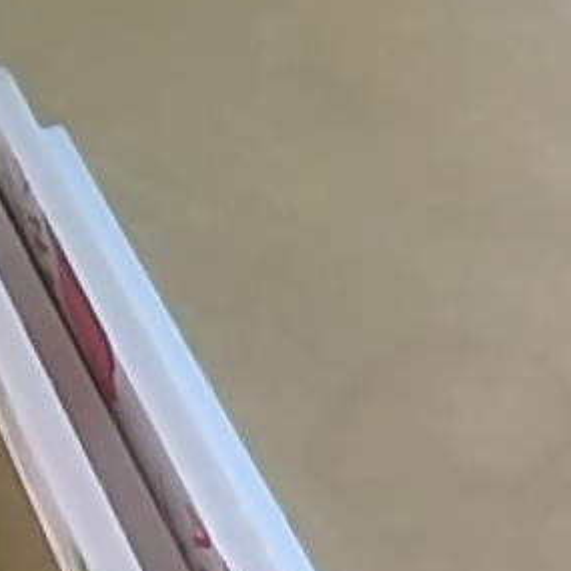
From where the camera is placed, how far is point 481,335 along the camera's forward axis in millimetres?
694

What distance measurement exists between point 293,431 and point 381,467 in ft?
0.150

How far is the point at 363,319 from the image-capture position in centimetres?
70.0

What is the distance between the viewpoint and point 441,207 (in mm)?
777

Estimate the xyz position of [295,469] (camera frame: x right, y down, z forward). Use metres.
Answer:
(0.005, 0.086, 0.623)

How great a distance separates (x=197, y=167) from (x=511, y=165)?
7.33 inches

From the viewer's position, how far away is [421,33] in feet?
2.973

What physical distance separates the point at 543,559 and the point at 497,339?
0.140 meters

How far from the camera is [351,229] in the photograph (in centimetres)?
76.1

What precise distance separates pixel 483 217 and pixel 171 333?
23.3 centimetres

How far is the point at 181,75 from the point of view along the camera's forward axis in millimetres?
845

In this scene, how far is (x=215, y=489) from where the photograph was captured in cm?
53.0

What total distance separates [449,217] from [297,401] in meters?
0.174

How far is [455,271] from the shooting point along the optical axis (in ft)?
2.406

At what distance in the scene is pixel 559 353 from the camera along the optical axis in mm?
681

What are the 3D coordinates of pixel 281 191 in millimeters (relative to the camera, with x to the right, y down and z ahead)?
(-2, -53, 783)

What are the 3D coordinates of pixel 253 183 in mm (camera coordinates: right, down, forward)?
(-18, -58, 786)
